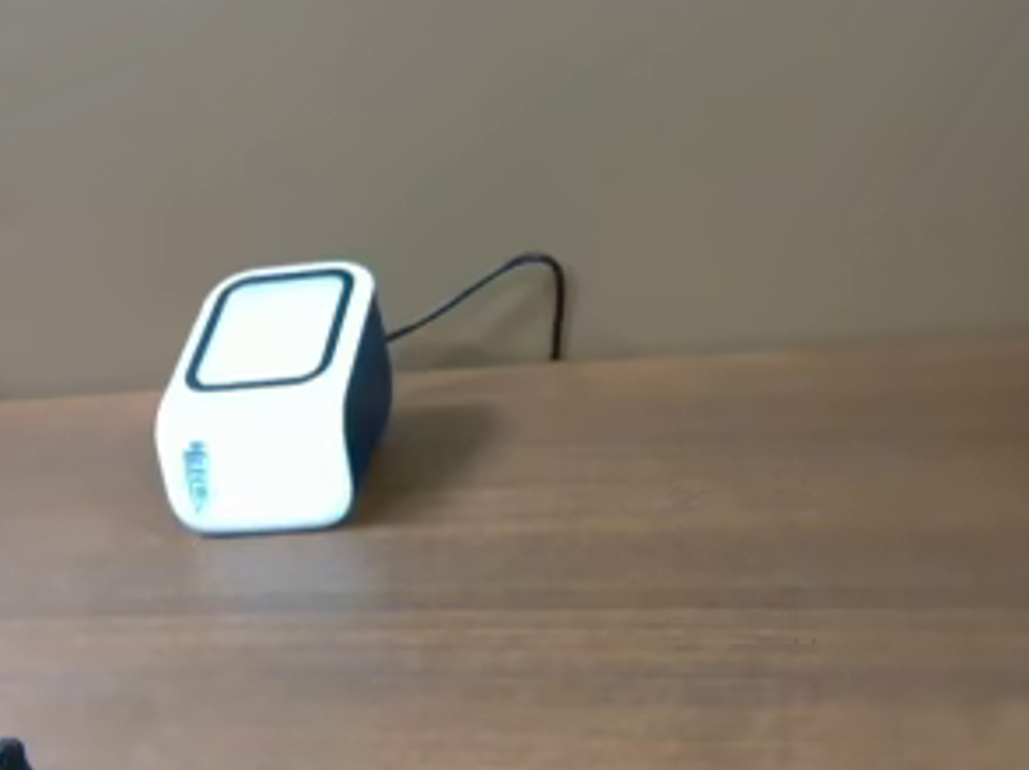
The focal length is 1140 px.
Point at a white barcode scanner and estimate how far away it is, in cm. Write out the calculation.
Location: (281, 390)
Edges: (163, 406), (390, 391)
Apparent size = √((390 - 163)² + (406 - 391)²) = 227 px
True size ≈ 10.3 cm
Distance from the camera = focal length · true size / apparent size = 1140 · 10.3 / 227 = 51.7 cm
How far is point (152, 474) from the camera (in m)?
0.590
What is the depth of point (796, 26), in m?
0.553
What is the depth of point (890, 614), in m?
0.405
